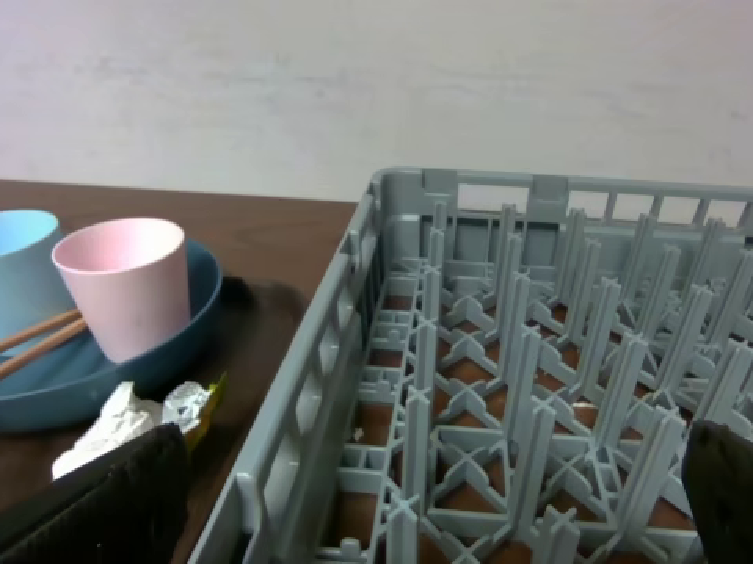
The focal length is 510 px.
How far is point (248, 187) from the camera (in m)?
0.609
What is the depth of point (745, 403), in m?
0.325
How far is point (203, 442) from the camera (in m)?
0.298
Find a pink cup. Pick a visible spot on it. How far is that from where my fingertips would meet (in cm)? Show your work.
Where the fingertips would meet: at (424, 466), depth ≈ 9.5 cm
Pink cup: at (149, 289), depth ≈ 31.0 cm
Forward = object depth − fingertip depth = 31.0 − 9.5 = 21.5 cm
Right of the fingertips ≈ -16.8 cm
Down from the fingertips ≈ -2.9 cm
Distance = √(forward² + right² + down²) = √(21.5² + (-16.8)² + (-2.9)²) = 27.4 cm
